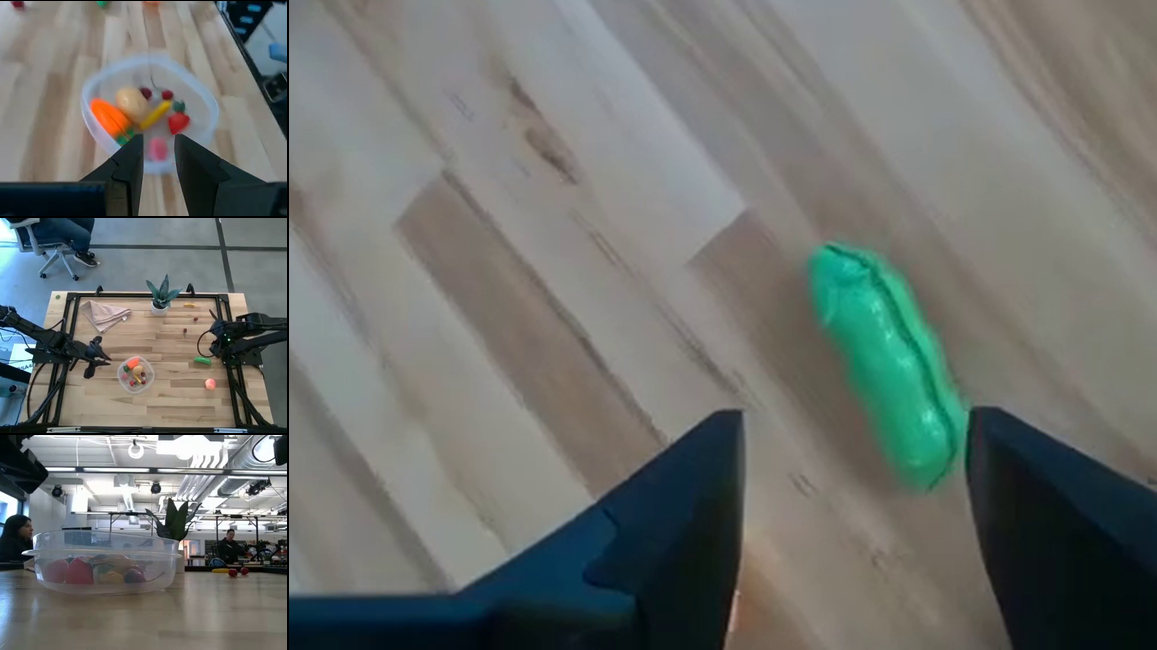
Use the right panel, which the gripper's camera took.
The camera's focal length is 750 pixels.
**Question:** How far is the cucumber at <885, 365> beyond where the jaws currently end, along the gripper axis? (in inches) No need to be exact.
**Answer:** 5 inches

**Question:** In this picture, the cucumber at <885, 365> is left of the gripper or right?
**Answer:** right

